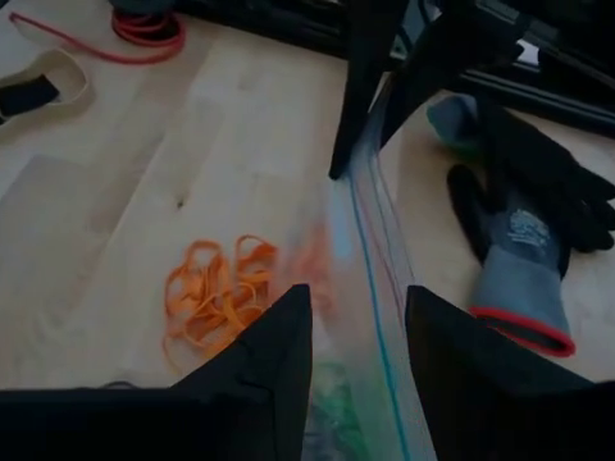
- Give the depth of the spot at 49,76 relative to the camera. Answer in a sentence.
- It's roughly 0.371 meters from the lens.
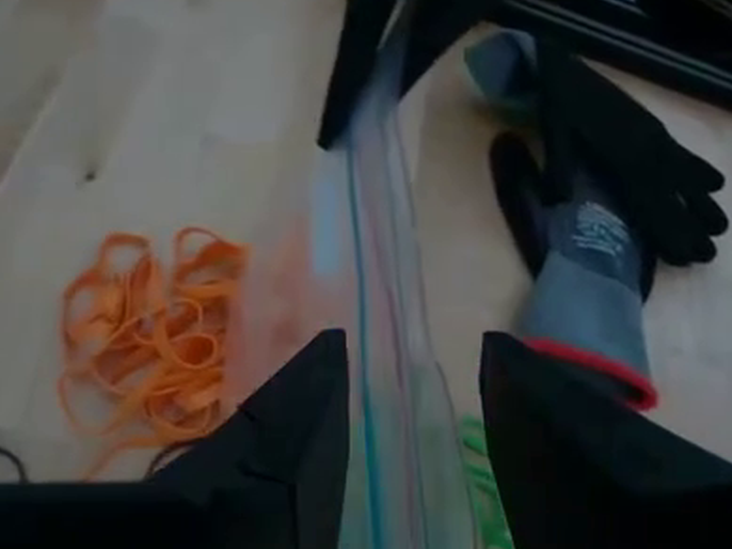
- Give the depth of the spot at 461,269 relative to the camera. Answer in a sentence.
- It's roughly 0.362 meters from the lens.
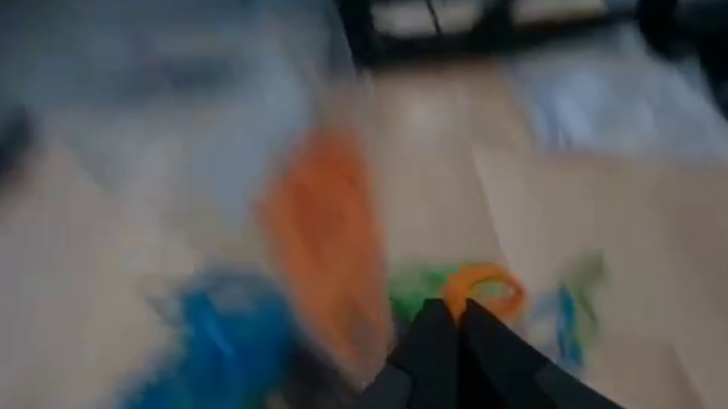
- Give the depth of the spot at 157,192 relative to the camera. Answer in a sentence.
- It's roughly 0.479 meters from the lens.
